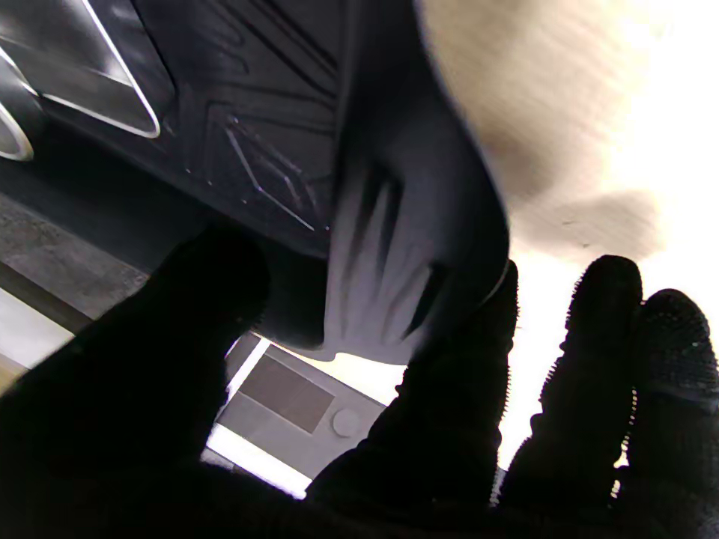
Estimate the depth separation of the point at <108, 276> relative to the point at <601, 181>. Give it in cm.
45.8
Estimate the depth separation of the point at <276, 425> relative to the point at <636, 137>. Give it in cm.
42.2
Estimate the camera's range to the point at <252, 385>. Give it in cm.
54.0
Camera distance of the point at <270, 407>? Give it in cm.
53.2
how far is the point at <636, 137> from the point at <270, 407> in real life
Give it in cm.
51.4
